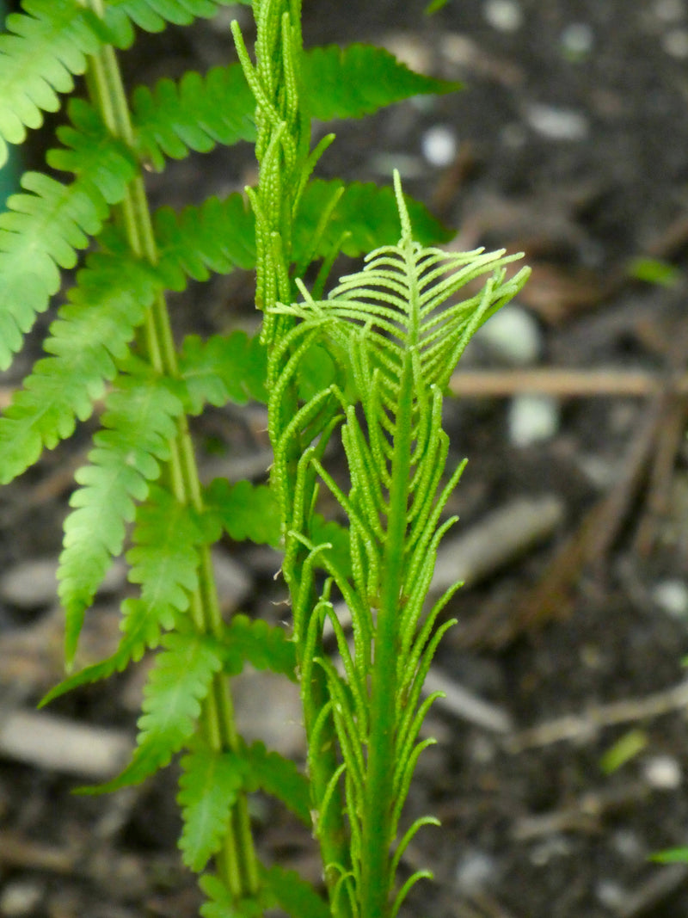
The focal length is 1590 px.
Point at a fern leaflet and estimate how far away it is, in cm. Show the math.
Location: (113, 490)
Edges: (66, 653), (151, 378)
Apparent size = √((151 − 66)² + (653 − 378)²) = 288 px
Actual size ≈ 7.2 cm
Depth = focal length × actual size / apparent size = 1590 × 7.2 / 288 = 39.8 cm
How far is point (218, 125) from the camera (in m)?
0.41
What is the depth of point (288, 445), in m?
0.34
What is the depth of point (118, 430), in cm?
40.4
